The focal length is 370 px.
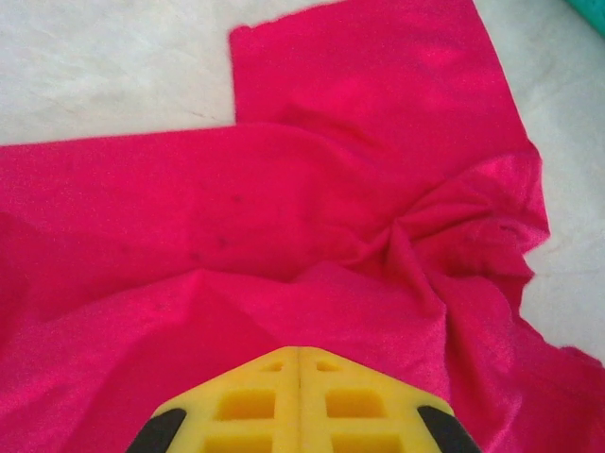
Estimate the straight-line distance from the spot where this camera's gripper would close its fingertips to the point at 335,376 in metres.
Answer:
0.02

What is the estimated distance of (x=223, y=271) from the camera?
25.0 cm

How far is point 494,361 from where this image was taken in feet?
0.66

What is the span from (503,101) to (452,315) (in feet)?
0.58

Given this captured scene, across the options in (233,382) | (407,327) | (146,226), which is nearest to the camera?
(233,382)

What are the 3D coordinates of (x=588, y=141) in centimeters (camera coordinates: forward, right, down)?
(28.2, 22.4, -6.7)

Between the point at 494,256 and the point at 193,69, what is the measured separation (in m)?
0.25

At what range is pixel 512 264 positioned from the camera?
24.3 centimetres

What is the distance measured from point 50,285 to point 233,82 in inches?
7.42

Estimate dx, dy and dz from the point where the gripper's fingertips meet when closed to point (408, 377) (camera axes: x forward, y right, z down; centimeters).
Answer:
(10.2, 5.8, 4.4)

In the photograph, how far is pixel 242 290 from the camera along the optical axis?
0.24 m

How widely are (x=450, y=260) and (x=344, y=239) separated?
7.2 centimetres

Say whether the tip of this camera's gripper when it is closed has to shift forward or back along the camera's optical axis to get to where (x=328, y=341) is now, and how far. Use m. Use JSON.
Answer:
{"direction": "forward", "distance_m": 0.116}

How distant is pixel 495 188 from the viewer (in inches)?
10.58

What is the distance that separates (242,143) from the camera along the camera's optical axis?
26.3 cm

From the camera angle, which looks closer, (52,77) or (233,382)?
(233,382)

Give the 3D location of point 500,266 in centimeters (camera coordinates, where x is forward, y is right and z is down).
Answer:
(24.3, 13.4, 2.6)

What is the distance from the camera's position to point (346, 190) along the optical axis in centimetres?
26.2

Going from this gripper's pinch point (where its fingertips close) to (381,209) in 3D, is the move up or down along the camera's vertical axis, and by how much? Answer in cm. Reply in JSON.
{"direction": "up", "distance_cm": 4.8}

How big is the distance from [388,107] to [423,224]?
0.301ft

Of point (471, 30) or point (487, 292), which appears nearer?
point (487, 292)

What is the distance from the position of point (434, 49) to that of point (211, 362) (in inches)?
10.97

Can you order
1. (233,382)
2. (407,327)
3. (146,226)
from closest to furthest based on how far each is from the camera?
(233,382)
(407,327)
(146,226)

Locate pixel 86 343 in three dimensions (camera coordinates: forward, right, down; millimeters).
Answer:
(232, -133, 73)

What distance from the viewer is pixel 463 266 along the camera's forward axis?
0.25 m

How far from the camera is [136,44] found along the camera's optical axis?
275 mm
